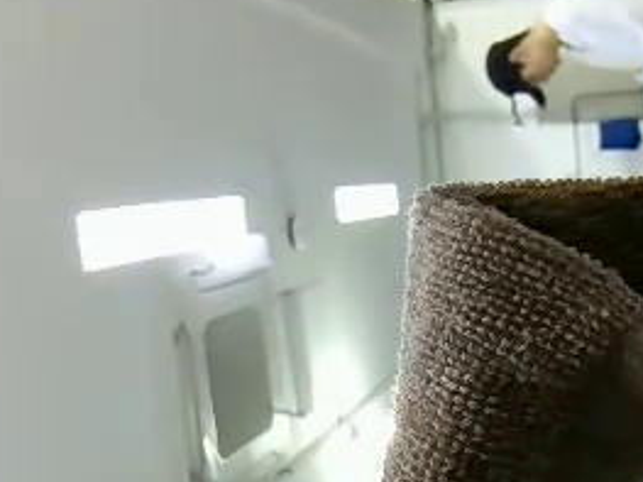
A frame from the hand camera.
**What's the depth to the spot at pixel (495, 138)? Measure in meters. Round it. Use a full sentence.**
The spot at pixel (495, 138) appears at a camera distance of 6.1 metres.

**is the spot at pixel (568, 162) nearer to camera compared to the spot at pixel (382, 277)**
no

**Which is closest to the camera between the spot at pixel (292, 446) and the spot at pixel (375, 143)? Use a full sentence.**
Between the spot at pixel (292, 446) and the spot at pixel (375, 143), the one more in the foreground is the spot at pixel (292, 446).

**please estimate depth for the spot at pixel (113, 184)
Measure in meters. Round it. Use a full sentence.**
Relative to the camera, the spot at pixel (113, 184) sits at a depth of 2.7 metres.

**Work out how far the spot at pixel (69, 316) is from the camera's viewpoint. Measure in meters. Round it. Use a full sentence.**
From where the picture was taken, the spot at pixel (69, 316) is about 2.4 metres away.

